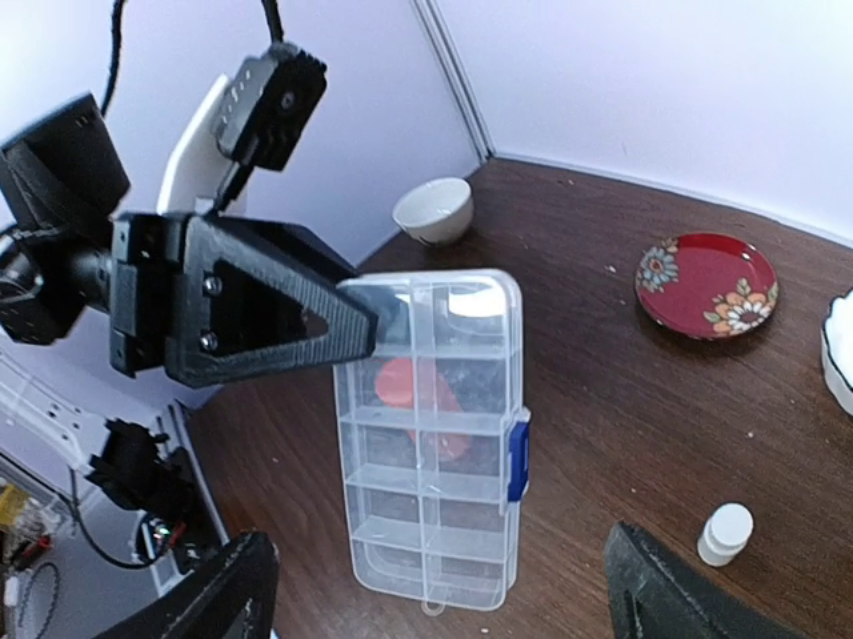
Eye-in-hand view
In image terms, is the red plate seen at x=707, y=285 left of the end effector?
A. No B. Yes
A
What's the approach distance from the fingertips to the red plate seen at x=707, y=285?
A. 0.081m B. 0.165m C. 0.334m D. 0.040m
C
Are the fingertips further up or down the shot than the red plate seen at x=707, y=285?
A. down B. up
A
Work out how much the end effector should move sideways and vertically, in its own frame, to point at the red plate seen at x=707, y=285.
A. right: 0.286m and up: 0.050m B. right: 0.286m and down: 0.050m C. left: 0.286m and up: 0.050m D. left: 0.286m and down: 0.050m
B
